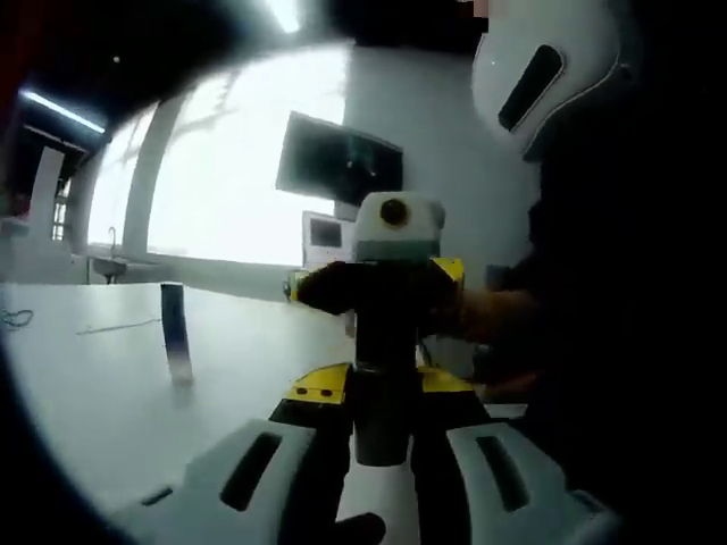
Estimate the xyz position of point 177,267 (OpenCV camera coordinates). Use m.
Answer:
(-1.432, 0.041, 1.371)

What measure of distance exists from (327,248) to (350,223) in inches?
7.44

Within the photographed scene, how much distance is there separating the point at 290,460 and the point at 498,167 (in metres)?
1.464

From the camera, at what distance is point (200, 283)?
4.412ft

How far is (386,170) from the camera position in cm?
107.9

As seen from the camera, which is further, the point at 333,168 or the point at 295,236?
the point at 295,236

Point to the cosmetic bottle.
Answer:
[381,414]

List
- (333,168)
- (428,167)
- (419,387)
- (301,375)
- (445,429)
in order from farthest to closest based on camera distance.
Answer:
(428,167)
(333,168)
(301,375)
(419,387)
(445,429)

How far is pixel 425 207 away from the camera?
0.201 meters

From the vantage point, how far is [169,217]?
1.414 m

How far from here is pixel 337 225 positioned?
3.544 feet

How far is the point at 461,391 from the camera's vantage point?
0.083 meters

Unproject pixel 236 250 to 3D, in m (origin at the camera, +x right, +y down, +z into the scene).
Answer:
(-0.832, -0.072, 1.341)

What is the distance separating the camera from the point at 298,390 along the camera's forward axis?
0.086 metres

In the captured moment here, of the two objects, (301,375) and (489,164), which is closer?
(301,375)

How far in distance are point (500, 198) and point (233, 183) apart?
1.661 meters

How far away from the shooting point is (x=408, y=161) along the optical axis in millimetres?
1215

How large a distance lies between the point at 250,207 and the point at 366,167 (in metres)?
0.806

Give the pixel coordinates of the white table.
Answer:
[91,399]
